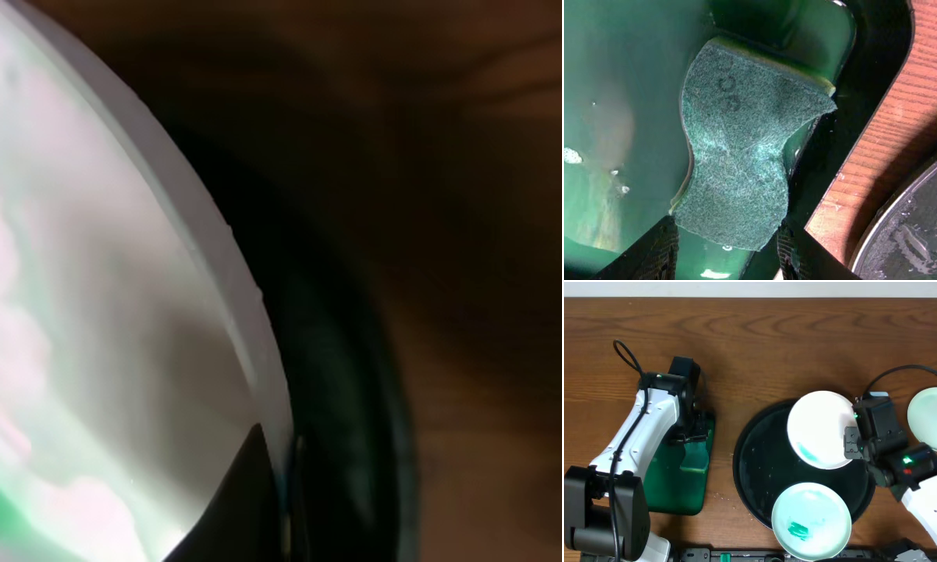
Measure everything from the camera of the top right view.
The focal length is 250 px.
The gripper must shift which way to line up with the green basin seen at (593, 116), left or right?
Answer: For the green basin seen at (593, 116), it's left.
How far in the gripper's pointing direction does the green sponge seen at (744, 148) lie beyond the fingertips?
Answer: 4.4cm.
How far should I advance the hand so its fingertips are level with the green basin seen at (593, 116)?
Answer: That'd be 7.5cm.
